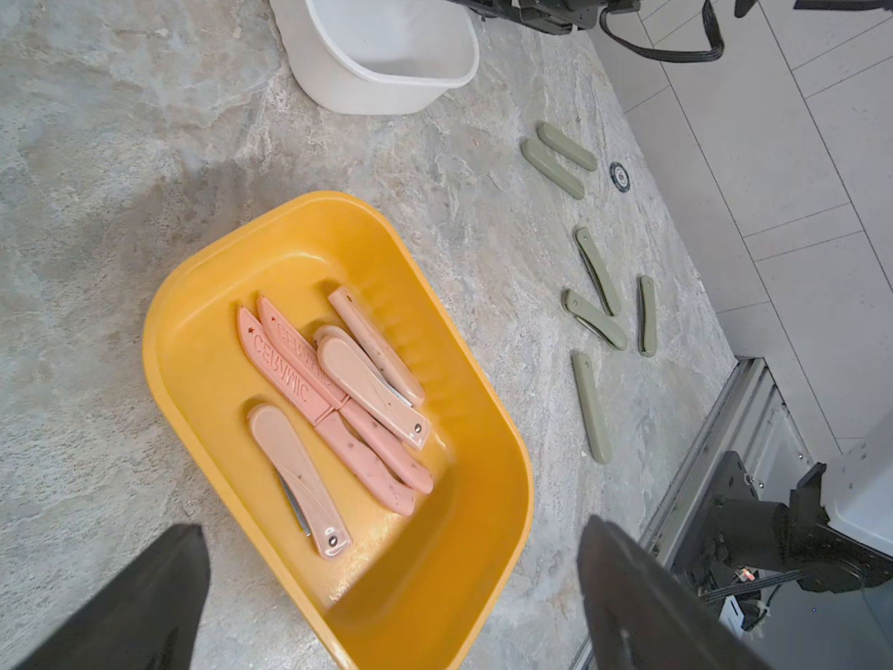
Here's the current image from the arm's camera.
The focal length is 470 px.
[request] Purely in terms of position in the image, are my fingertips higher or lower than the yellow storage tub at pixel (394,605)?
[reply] In the image, the fingertips appear higher than the yellow storage tub at pixel (394,605).
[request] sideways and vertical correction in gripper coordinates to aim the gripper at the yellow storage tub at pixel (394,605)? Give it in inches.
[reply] Shift 0.1 inches to the left and 8.3 inches down.
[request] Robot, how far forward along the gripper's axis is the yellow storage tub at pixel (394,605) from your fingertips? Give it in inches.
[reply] About 4.1 inches, forward only.
